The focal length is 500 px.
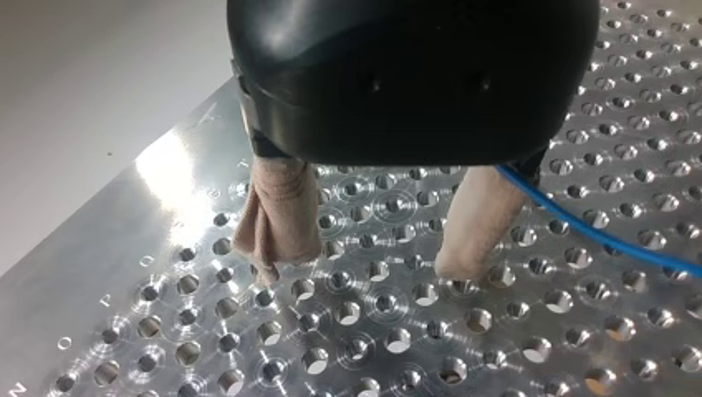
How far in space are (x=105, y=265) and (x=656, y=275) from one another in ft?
0.673

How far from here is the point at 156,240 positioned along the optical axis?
20.6 cm

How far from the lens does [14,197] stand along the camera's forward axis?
0.766 ft

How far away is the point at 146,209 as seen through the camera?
0.217 metres

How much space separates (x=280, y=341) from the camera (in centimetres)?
17.3

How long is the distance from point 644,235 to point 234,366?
153mm

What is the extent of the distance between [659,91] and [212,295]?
214 mm

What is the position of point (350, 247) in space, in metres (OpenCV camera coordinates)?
(-0.003, 0.013, 0.195)

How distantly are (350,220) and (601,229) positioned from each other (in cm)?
9.5

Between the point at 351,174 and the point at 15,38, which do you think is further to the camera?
the point at 15,38

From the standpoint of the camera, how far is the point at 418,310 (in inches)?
6.90

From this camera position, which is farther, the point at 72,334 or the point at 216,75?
the point at 216,75

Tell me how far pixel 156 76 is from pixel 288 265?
15.7 cm

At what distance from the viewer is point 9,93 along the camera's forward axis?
287 millimetres

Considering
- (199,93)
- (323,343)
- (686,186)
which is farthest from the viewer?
(199,93)

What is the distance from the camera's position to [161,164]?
23.4cm

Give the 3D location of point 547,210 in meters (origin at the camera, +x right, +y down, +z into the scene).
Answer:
(0.074, -0.001, 0.195)

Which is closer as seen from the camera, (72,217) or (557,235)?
(557,235)

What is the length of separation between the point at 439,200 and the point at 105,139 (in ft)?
0.556

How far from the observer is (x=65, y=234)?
0.701 feet

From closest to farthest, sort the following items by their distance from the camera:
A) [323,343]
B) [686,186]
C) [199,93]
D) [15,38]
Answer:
[323,343]
[686,186]
[199,93]
[15,38]

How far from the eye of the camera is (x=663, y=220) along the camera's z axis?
187 millimetres

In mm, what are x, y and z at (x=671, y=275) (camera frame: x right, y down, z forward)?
(108, 21, 173)
